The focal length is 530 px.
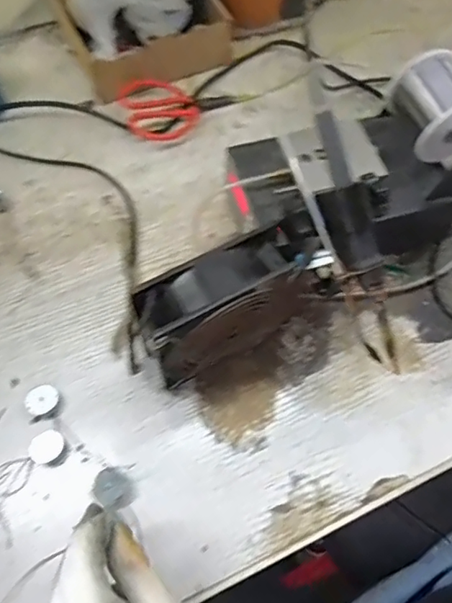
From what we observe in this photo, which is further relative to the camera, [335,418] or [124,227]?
[124,227]

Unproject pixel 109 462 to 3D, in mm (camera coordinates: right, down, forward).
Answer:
(-91, 125, 417)

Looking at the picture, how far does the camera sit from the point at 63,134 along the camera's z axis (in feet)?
1.818

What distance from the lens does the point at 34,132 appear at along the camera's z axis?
555 millimetres

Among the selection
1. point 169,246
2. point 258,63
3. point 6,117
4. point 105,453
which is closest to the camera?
point 105,453

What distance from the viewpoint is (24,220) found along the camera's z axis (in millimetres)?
516

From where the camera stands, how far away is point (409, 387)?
449 millimetres

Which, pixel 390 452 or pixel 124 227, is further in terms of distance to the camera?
pixel 124 227

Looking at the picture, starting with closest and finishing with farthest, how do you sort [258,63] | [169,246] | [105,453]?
[105,453], [169,246], [258,63]

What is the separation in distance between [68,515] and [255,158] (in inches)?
12.85

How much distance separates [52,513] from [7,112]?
0.400m

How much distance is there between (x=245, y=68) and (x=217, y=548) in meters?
0.504

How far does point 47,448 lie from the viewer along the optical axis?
0.412 m

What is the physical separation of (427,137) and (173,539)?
37.3 cm

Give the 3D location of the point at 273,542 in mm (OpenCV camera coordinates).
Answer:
(35, 178, 396)

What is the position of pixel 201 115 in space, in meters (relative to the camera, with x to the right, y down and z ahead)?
(-0.026, -0.200, 0.577)

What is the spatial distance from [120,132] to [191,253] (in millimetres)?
164

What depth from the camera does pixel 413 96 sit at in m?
0.446

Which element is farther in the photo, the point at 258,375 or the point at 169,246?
the point at 169,246

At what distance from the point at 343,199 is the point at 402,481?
0.732 ft

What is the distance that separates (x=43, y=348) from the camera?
1.515 ft

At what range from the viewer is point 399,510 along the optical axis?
52.9 cm

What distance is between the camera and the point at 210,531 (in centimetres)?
39.9
